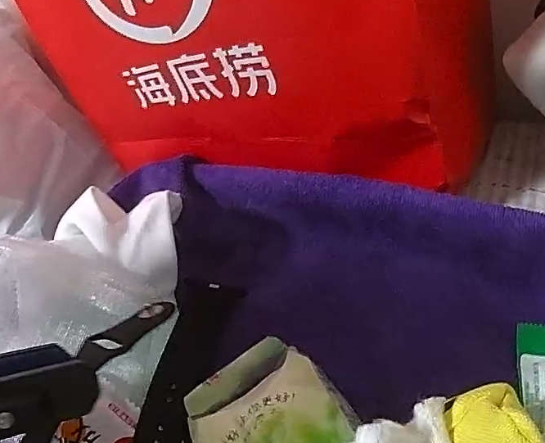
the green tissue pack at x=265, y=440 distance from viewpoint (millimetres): 139
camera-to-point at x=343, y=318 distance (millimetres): 214
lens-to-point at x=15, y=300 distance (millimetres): 205
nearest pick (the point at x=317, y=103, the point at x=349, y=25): point at x=349, y=25
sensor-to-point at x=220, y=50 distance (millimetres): 218
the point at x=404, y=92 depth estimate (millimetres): 194
